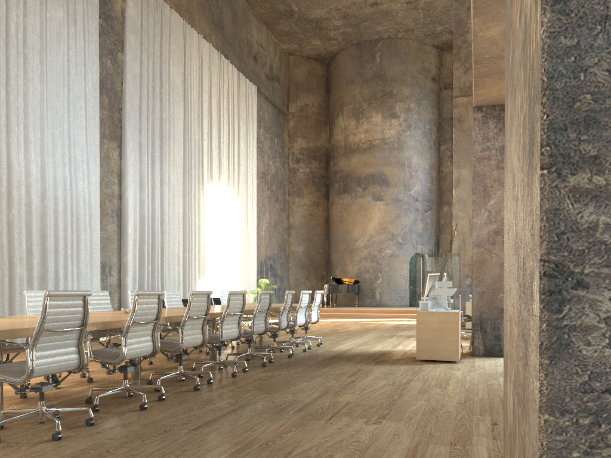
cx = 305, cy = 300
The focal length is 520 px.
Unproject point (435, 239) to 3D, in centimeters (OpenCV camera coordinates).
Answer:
(565, -263, 2282)

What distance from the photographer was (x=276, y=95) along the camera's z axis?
2205 cm

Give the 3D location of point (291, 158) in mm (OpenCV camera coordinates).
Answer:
(-629, -6324, 23515)

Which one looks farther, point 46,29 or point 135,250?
point 135,250

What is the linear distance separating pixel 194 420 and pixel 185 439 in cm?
51

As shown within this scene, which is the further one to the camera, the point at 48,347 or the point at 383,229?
the point at 383,229

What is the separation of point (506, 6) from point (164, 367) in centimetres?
609

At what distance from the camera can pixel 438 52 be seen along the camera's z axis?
22.9m

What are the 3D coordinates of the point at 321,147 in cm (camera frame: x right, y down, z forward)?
(76, -706, 2420)

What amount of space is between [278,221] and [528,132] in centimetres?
2160

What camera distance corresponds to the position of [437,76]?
74.8 ft

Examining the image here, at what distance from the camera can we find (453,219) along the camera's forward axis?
1489 centimetres

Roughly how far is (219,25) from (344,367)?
14.6 meters

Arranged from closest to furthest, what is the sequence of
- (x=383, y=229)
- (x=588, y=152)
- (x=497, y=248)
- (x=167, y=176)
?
(x=588, y=152) → (x=497, y=248) → (x=167, y=176) → (x=383, y=229)

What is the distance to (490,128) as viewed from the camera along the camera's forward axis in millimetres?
8017

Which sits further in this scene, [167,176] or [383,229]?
[383,229]

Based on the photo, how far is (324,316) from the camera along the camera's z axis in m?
20.3

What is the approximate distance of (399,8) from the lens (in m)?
19.6

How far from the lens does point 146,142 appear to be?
13054mm

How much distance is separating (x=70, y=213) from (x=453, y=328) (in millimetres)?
7921

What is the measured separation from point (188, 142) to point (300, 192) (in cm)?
920

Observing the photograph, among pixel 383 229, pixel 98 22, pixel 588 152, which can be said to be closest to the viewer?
pixel 588 152

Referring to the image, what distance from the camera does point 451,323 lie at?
736 cm
